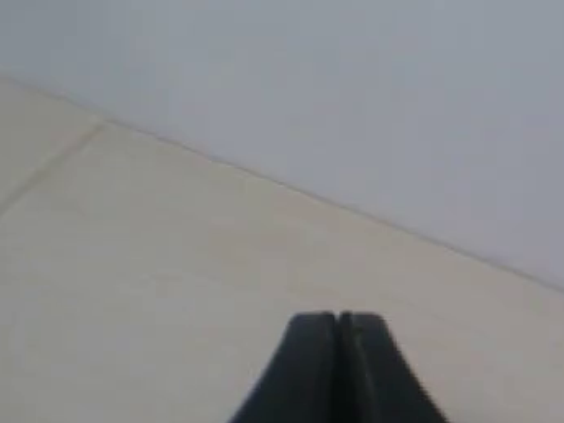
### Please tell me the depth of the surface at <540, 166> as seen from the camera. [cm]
The camera is 64.5 centimeters from the surface at <540, 166>.

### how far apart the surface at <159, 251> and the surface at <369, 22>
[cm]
Straight line: 24.5 centimeters.

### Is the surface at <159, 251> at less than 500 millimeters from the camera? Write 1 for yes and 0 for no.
0

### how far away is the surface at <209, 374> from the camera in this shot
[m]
Estimated at 0.558 meters.

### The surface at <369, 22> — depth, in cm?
It's roughly 62.2 centimeters from the lens.

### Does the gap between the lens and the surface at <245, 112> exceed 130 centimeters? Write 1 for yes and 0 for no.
0

